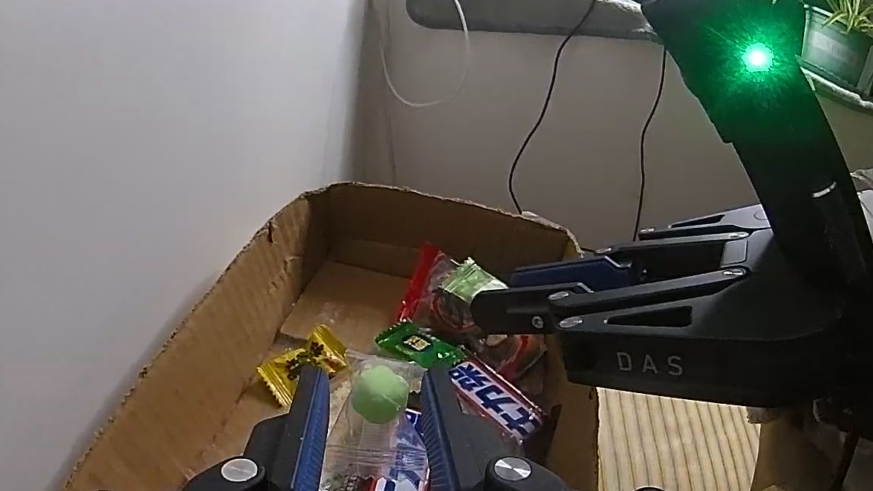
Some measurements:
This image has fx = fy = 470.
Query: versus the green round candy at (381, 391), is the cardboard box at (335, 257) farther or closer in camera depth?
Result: farther
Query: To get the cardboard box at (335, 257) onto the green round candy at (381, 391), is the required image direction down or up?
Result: down
